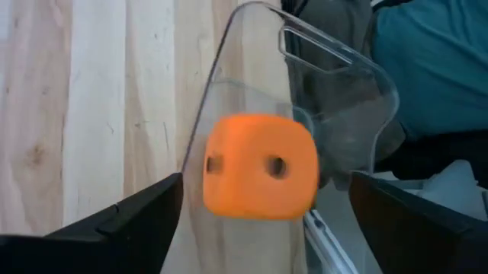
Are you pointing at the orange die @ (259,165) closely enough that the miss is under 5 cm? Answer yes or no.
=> Yes.
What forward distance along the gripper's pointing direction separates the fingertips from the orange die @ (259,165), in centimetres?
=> The orange die @ (259,165): 7 cm.
